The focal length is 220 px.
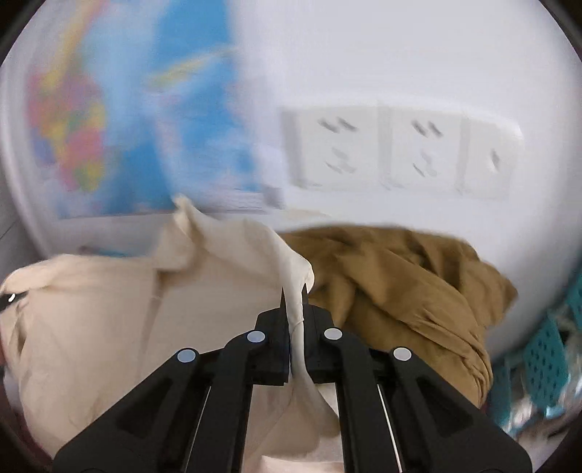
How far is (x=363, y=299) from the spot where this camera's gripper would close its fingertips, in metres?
0.113

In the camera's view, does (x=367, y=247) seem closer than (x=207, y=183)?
Yes

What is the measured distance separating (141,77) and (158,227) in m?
0.246

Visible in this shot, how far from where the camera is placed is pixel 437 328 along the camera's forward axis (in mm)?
167

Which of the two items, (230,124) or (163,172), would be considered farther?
(163,172)

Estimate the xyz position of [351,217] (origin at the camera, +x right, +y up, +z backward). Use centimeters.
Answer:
(6.7, 1.8, -24.8)

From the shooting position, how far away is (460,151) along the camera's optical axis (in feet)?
0.561

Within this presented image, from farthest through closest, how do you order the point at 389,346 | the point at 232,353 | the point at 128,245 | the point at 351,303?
the point at 128,245, the point at 351,303, the point at 389,346, the point at 232,353

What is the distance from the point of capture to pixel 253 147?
0.226 meters

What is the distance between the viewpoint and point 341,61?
158mm

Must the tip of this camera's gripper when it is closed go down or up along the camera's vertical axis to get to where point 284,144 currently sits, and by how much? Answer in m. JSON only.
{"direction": "up", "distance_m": 0.127}

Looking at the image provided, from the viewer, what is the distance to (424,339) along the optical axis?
0.172 meters

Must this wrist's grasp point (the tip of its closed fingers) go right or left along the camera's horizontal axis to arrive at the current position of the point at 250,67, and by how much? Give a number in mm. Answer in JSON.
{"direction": "left", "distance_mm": 41}

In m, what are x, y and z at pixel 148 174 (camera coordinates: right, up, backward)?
(-0.211, 0.087, -0.276)

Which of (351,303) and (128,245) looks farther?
(128,245)

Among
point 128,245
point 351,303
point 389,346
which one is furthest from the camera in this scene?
point 128,245

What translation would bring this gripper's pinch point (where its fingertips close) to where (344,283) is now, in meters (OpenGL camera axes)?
(0.052, -0.014, -0.090)

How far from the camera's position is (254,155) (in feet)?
0.759

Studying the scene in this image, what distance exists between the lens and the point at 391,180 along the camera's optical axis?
0.690ft

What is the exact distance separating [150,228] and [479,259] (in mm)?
522

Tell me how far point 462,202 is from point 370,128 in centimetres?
13.8

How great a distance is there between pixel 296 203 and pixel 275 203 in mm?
25

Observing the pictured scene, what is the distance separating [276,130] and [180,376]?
0.715 ft

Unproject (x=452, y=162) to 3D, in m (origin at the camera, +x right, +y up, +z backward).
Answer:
(0.166, 0.073, -0.180)

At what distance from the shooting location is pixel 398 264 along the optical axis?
203mm

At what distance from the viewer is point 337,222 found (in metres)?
0.255

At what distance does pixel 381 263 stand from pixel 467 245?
0.129 metres
